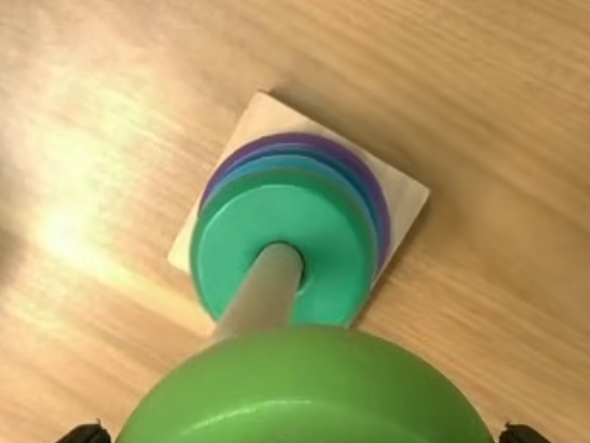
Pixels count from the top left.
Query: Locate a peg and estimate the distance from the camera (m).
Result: (261, 290), 0.158 metres
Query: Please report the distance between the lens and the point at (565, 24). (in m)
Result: Relative to the camera, the point at (565, 24) sits at a depth of 0.278 metres.
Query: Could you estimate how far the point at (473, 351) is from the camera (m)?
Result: Relative to the camera, the point at (473, 351) sits at a depth of 0.305 metres.
